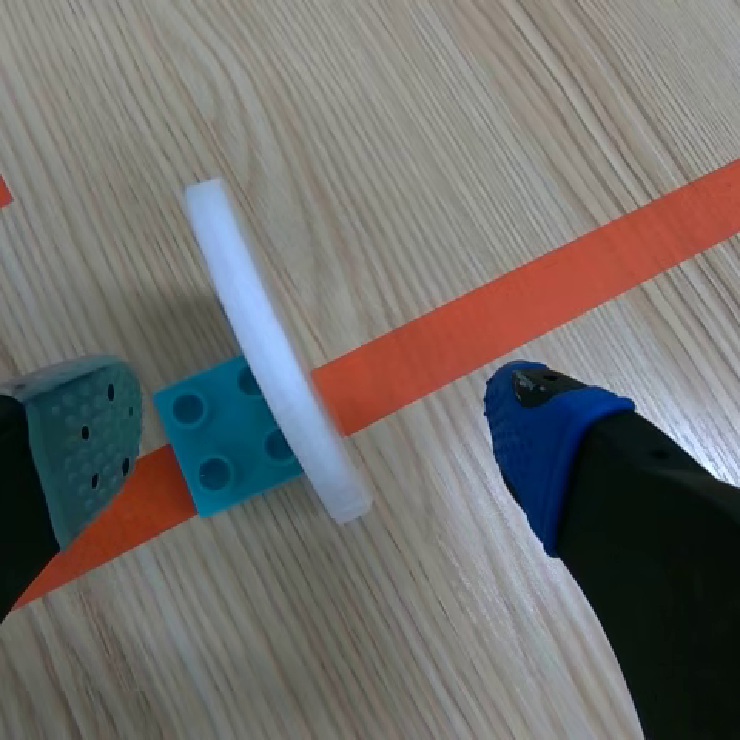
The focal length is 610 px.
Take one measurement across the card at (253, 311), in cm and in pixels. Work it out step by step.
Actual span: about 5.6 cm
Endpoints: (193, 183), (351, 519)
Span in pixels = sqrt((351 - 193)^2 + (519 - 183)^2) = 371 px
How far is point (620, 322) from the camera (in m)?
0.173
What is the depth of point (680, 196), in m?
0.182
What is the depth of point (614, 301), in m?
0.174
